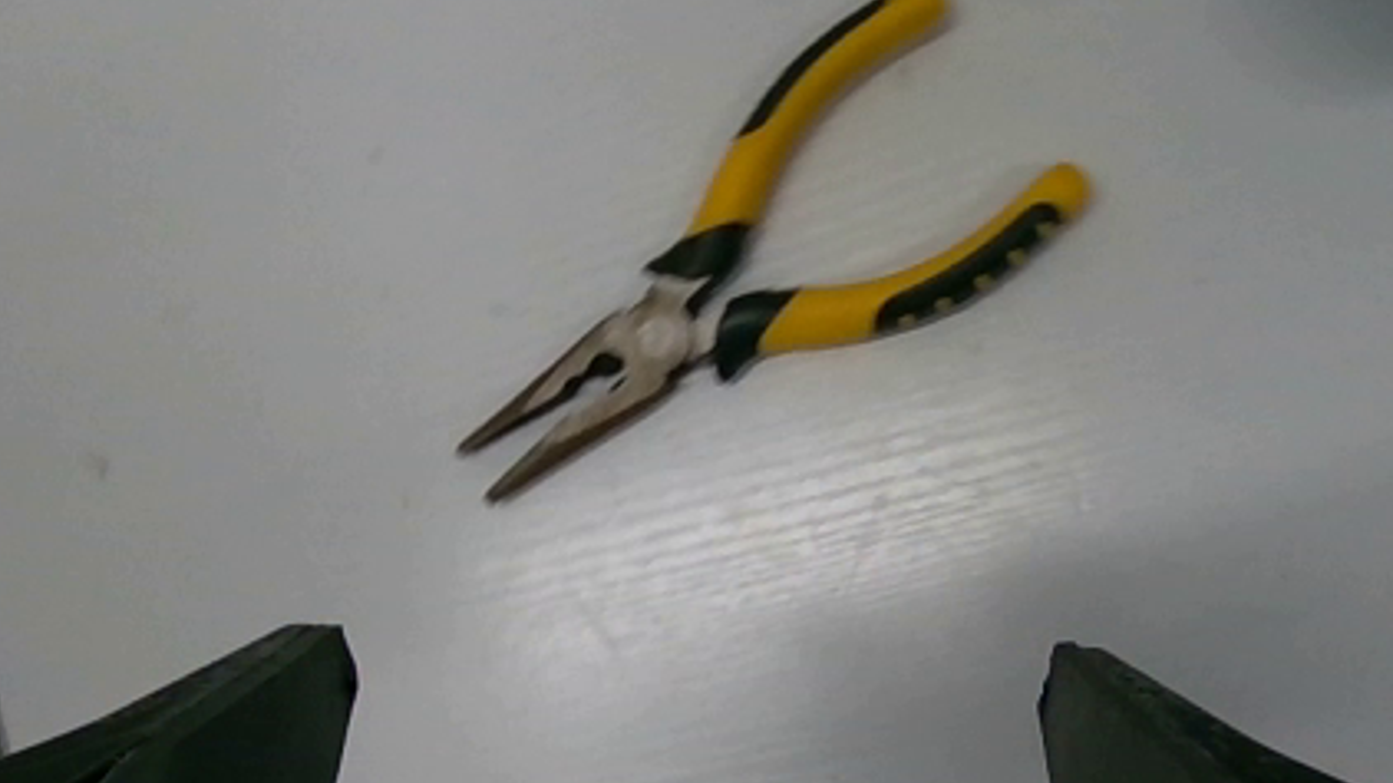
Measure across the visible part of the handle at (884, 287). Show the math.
Real size ≈ 9.6 cm
Edge pixels: (713, 358), (1088, 204)
Size in the image = √((1088 − 713)² + (358 − 204)²) = 405 px
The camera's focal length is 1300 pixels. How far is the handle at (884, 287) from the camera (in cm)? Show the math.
Distance from the camera = focal length × real size / size in the image = 1300 × 9.6 / 405 = 30.8 cm
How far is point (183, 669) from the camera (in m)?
0.35
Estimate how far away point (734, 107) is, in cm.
32.4
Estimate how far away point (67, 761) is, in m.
0.10
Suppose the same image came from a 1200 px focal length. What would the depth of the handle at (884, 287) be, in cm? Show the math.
Distance from the camera = focal length × real size / size in the image = 1200 × 9.6 / 405 = 28.4 cm
